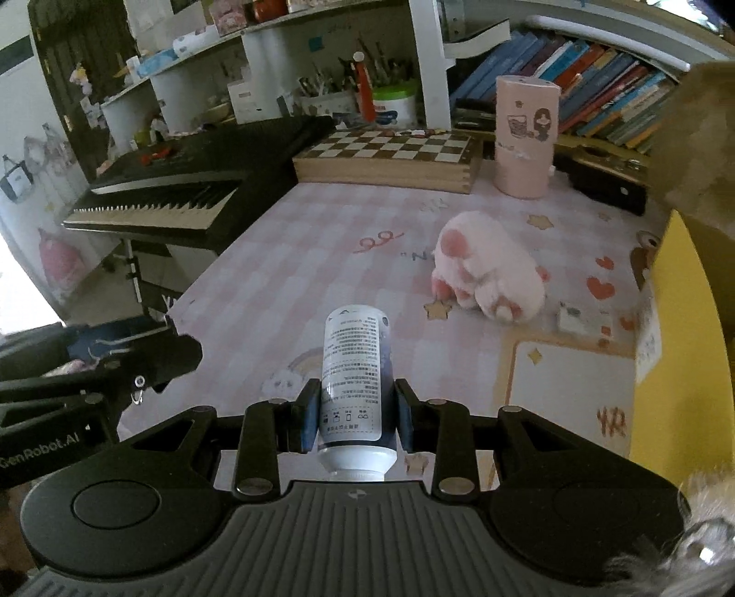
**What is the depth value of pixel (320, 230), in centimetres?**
42.9 cm.

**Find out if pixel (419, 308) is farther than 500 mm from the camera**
No.

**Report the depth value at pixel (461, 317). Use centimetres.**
29.3 cm.

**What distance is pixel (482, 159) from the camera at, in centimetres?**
51.0 cm.

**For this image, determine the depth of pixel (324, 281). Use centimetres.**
35.7 cm.

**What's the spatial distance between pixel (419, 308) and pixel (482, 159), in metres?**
0.354 m.

